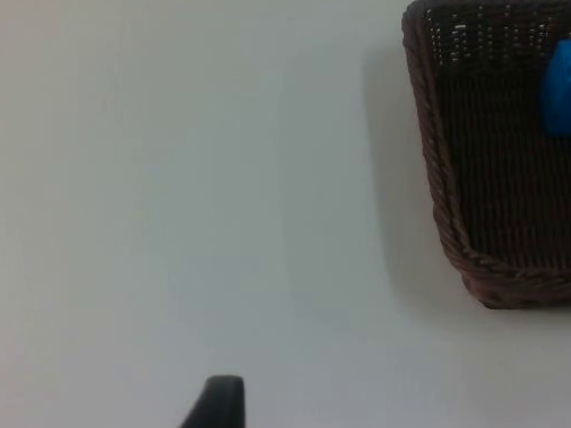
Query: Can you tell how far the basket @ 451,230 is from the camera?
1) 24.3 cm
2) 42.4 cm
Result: 2
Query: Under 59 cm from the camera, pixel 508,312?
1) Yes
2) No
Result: 1
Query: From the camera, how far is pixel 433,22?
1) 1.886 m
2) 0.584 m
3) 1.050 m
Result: 2
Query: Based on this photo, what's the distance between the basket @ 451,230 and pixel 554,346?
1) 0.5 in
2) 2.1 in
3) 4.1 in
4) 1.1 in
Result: 3
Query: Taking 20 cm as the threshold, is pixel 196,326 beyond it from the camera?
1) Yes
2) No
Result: 1
